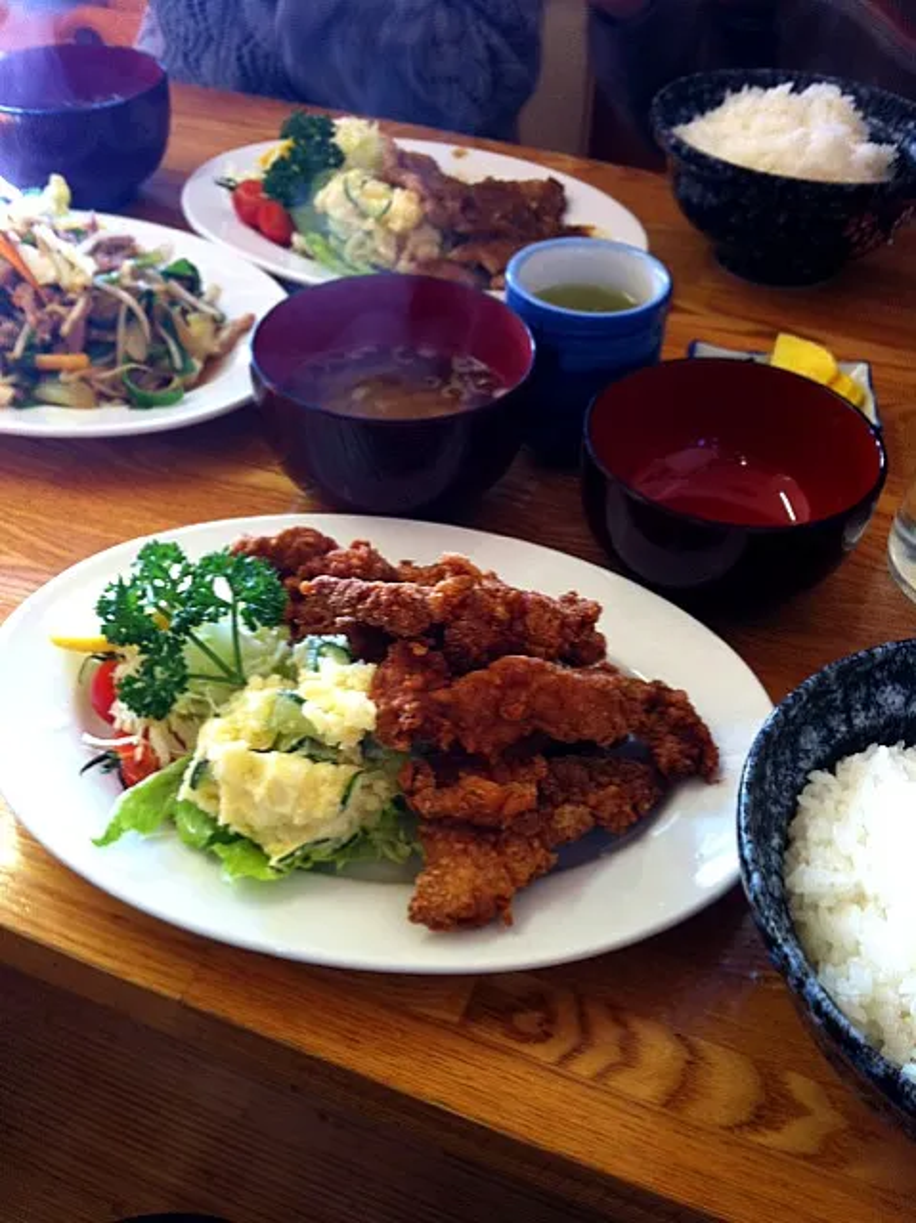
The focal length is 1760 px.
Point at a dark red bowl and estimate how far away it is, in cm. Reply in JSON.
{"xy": [752, 434], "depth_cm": 72.8}
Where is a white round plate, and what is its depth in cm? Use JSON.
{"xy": [450, 159], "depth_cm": 99.7}
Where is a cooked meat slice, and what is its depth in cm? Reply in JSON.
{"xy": [540, 709], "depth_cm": 57.4}
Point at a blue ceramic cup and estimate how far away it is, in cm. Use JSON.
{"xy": [584, 333], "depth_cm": 72.1}
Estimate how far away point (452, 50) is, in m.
1.200
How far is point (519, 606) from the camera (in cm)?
59.2
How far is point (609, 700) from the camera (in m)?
0.580
